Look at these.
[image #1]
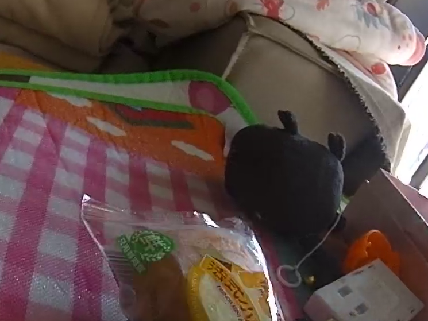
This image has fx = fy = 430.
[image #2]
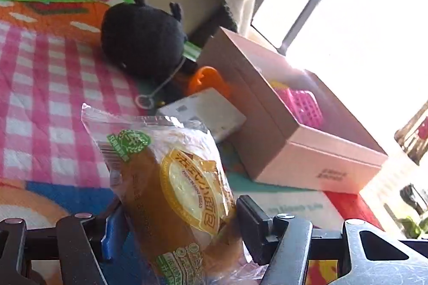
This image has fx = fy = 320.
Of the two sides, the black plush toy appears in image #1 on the right.
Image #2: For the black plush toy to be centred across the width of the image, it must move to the right.
